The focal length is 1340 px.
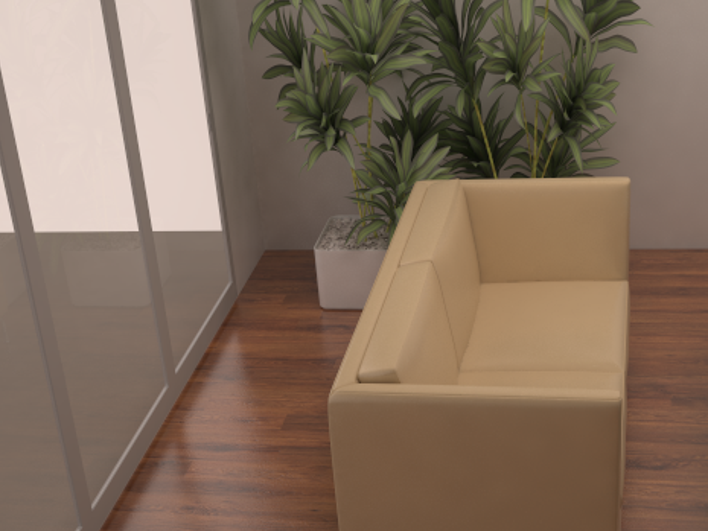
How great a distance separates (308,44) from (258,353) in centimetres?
158

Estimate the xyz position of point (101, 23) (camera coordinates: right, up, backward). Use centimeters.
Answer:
(-92, 88, -492)

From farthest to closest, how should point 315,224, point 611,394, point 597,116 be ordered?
point 315,224, point 597,116, point 611,394

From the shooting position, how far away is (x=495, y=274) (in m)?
5.63

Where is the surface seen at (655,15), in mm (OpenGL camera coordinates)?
(1345, 1113, -6278)

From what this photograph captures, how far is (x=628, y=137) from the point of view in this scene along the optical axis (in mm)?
6533

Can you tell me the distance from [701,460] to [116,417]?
218cm

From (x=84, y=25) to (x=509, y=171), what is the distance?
2617mm

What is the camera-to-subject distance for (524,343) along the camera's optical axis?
5.07m

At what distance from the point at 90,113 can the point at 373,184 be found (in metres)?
1.78

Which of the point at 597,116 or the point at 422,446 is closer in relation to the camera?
the point at 422,446

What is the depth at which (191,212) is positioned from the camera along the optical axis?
5.91 m

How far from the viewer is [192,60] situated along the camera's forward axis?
5.94 metres

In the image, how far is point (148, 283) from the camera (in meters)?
5.38

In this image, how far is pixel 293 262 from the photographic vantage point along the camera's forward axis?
22.8 ft

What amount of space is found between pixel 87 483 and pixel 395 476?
125 cm

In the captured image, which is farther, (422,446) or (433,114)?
(433,114)

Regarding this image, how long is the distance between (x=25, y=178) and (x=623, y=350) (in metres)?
2.23

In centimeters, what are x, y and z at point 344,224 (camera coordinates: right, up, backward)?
(-5, 20, -662)

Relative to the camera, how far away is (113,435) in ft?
16.4

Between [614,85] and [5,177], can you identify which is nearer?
[5,177]

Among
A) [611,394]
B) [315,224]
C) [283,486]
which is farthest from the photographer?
[315,224]

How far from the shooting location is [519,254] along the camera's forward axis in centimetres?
558
